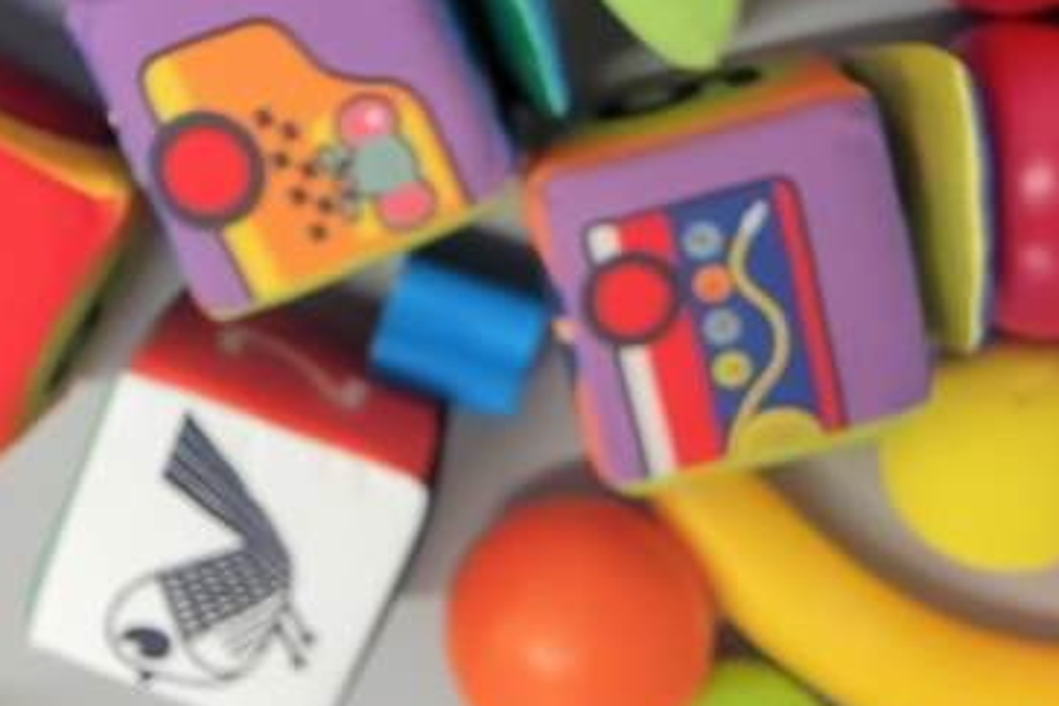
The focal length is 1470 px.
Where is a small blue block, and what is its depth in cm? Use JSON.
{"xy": [462, 336], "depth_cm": 38.3}
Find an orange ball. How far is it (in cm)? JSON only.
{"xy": [579, 622], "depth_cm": 37.5}
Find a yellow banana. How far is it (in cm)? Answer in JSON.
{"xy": [987, 695], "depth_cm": 40.8}
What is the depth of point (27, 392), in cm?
34.5
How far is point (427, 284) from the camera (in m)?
0.381
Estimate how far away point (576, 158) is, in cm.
33.4
